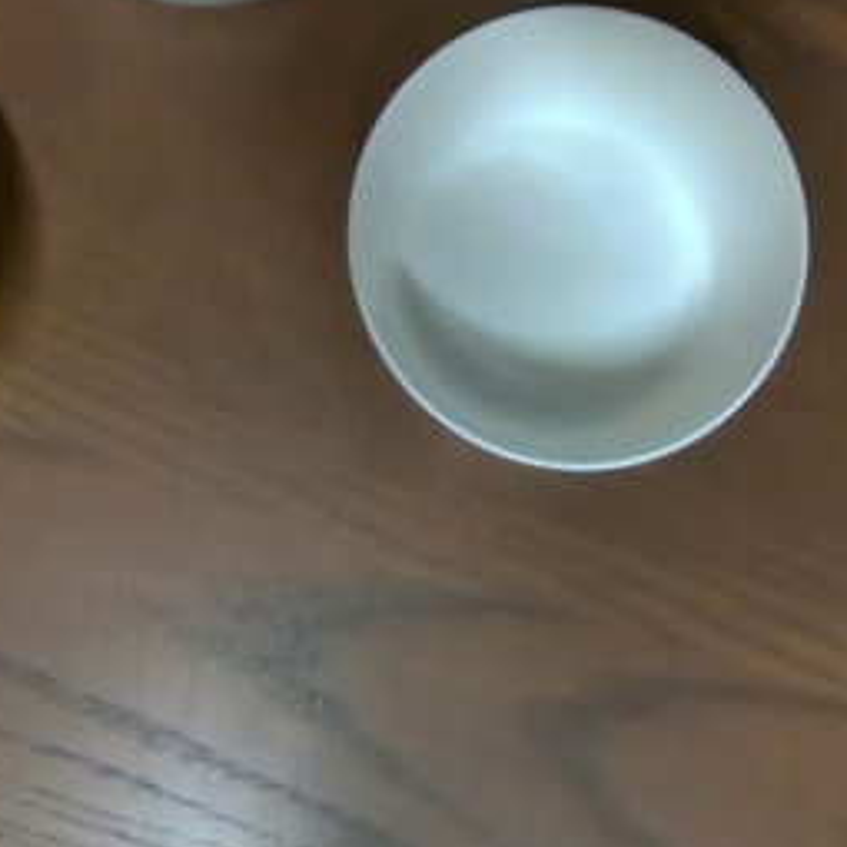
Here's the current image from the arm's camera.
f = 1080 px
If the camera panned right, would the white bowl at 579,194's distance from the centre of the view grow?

No

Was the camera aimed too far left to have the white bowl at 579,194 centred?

Yes

